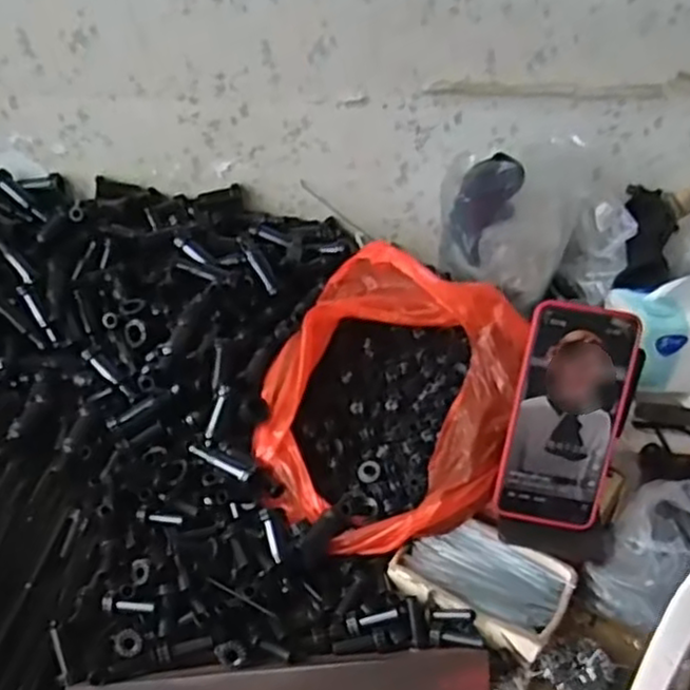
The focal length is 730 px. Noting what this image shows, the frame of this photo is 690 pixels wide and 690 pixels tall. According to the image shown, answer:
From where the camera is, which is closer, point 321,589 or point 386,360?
point 321,589

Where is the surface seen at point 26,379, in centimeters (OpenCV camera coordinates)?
(-28.3, 3.5, 64.4)

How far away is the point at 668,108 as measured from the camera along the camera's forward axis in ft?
2.80

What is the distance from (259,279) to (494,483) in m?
0.30

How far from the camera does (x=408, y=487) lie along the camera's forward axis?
0.58m

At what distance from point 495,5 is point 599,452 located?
455mm

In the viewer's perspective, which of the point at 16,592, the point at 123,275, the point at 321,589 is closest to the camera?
the point at 16,592

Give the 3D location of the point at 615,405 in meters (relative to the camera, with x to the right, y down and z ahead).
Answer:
(0.200, 0.050, 0.551)

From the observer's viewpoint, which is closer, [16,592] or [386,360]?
[16,592]

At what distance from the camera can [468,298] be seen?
2.009 feet

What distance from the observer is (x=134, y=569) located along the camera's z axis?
0.51 meters

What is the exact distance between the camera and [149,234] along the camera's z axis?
743 millimetres

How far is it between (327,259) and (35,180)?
12.33 inches

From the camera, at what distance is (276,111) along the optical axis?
2.623 ft

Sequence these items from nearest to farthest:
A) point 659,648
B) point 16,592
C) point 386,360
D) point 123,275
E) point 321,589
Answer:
point 659,648
point 16,592
point 321,589
point 386,360
point 123,275

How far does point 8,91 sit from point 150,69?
0.14 meters

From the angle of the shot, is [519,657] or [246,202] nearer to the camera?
[519,657]

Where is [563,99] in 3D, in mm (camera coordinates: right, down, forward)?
(225, -243, 834)

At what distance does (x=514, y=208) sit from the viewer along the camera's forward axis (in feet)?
2.50

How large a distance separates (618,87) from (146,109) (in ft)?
1.60

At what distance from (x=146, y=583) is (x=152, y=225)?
0.41m

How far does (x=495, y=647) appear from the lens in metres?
0.50

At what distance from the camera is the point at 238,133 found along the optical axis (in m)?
0.81
